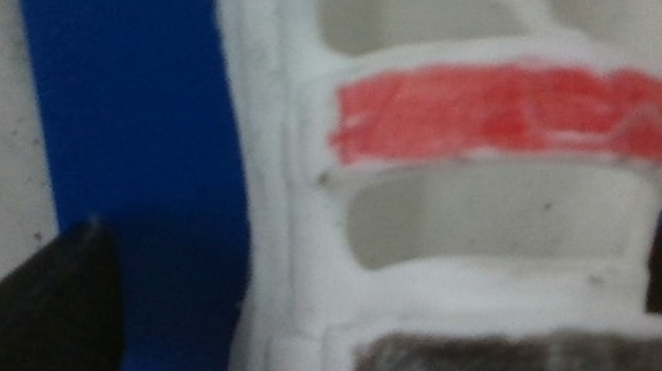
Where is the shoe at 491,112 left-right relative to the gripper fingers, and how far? Right by 1.1 cm.
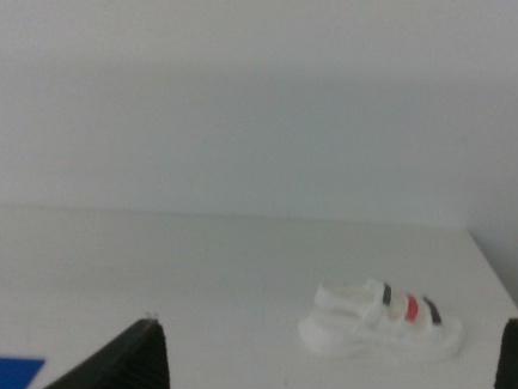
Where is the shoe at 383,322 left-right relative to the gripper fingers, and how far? Right by 5.3 cm.
